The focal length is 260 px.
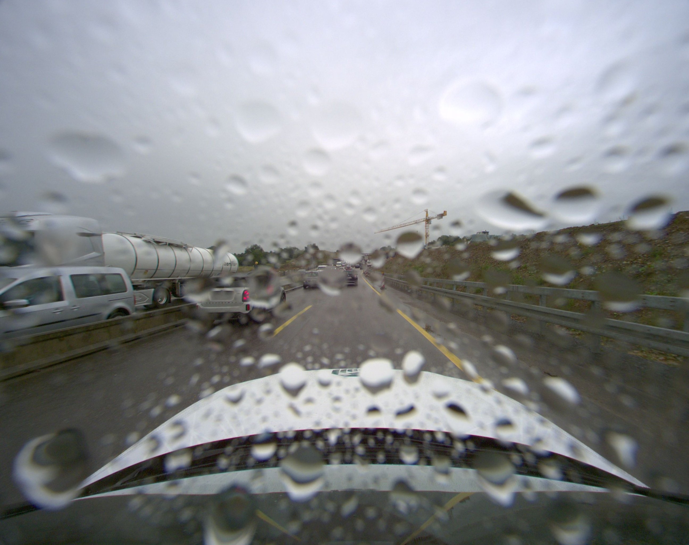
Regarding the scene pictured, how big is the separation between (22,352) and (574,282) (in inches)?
662

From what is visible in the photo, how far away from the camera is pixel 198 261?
15.7m

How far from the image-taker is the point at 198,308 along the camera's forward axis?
22.0 ft

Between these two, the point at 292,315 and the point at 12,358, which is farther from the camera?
the point at 292,315

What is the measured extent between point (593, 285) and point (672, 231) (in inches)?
148

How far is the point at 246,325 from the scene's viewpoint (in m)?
6.83

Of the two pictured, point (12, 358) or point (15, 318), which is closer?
point (12, 358)

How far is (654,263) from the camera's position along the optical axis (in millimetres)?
9875

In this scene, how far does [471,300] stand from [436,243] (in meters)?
56.5

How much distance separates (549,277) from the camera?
526 inches

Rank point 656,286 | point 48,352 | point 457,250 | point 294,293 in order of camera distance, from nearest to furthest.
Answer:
point 48,352
point 656,286
point 294,293
point 457,250

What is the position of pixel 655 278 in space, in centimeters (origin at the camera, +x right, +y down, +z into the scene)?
(1070, 27, 901)

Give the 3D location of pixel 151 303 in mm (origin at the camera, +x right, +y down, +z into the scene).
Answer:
(-5068, 828, 6592)

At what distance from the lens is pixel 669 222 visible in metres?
11.4

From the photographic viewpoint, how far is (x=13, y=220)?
8.10 metres

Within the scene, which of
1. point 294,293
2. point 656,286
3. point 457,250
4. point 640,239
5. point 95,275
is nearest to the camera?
point 95,275

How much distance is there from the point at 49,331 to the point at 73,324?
1.31m

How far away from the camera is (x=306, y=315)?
359 inches

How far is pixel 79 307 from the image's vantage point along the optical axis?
5695 millimetres

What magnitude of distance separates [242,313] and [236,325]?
35cm

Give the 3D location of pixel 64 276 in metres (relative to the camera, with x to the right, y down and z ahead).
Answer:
(-6.17, 0.11, 5.58)

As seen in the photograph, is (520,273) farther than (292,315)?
Yes

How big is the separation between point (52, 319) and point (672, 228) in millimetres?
20572
